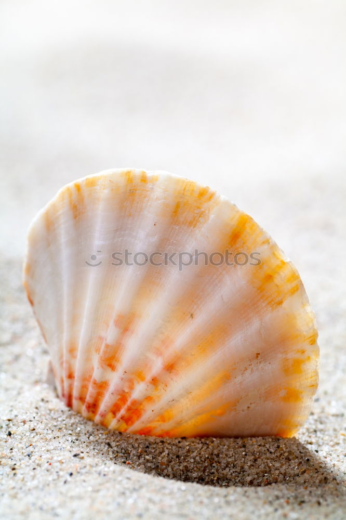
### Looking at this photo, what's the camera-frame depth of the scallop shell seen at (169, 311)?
roughly 8.6 cm

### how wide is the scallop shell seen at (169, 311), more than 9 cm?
no

